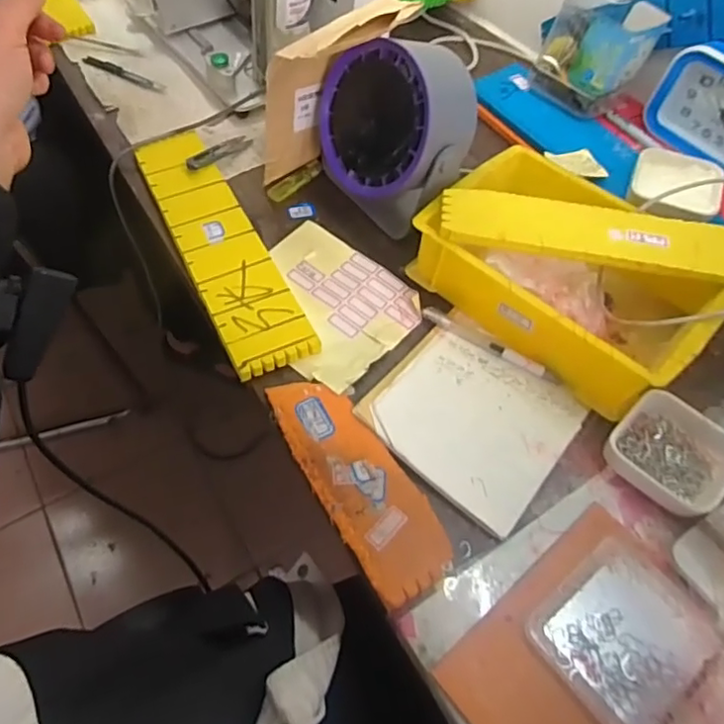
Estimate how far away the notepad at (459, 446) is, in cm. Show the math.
Edge pixels: (394, 367), (544, 483)
Actual size ≈ 16.2 cm
Apparent size = √((544 - 394)² + (483 - 367)²) = 190 px
Focal length ≈ 590 px
Distance from the camera = focal length × actual size / apparent size = 590 × 16.2 / 190 = 50.3 cm
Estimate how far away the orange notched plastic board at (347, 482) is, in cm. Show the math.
Edge pixels: (290, 383), (423, 595)
Actual size ≈ 20.2 cm
Apparent size = √((423 - 290)² + (595 - 383)²) = 250 px
Distance from the camera = focal length × actual size / apparent size = 590 × 20.2 / 250 = 47.7 cm
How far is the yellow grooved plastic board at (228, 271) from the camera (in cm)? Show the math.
Edge pixels: (167, 138), (283, 367)
Actual size ≈ 27.4 cm
Apparent size = √((283 - 167)² + (367 - 138)²) = 257 px
Distance from the camera = focal length × actual size / apparent size = 590 × 27.4 / 257 = 62.9 cm
